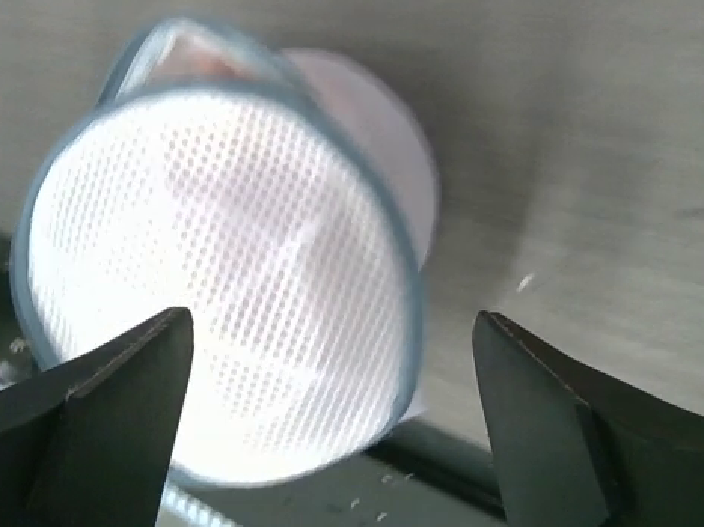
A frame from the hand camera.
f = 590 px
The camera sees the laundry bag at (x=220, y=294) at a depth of 8 in.
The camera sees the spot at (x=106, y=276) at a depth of 8 in.
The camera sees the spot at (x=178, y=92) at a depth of 7 in.
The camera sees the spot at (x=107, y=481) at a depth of 4 in.
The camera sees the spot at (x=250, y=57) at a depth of 7 in.
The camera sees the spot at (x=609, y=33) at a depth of 10 in.
